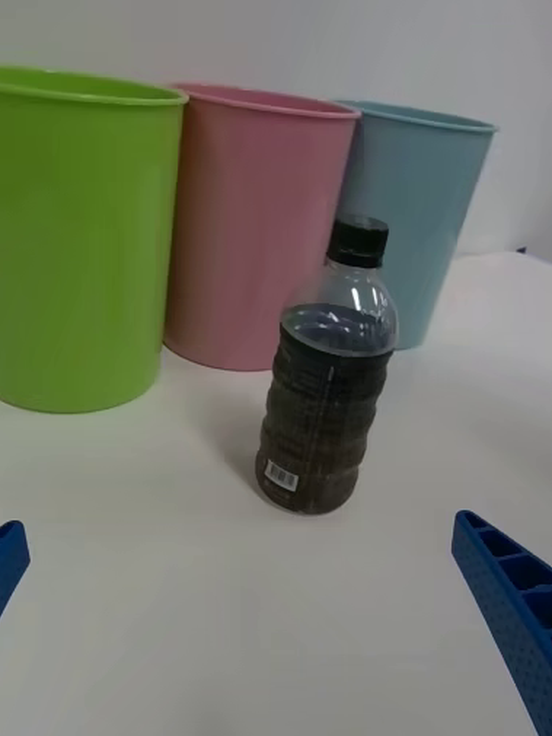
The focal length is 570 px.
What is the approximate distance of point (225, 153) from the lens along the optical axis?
42.7 centimetres

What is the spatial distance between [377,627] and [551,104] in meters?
0.864

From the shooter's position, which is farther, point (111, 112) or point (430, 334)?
point (430, 334)

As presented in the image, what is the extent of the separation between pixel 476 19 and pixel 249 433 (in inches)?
23.59

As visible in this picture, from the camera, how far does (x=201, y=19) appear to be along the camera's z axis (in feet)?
1.657

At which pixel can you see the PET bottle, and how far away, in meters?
(324, 384), 0.324 meters

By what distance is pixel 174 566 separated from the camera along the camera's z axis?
31.7 centimetres

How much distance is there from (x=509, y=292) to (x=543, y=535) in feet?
1.734

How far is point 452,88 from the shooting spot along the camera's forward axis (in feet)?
2.419

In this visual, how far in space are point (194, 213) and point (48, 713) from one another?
1.156ft

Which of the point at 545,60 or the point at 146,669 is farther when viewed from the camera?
the point at 545,60

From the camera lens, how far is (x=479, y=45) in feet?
2.385

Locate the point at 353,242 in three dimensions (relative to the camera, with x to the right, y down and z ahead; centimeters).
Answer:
(4.1, -6.7, 30.8)

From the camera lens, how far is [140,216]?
0.381 metres

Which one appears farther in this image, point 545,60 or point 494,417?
point 545,60

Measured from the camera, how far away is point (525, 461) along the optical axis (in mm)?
462

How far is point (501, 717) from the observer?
0.870 ft

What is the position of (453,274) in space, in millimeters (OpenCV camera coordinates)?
(264, -139, 868)
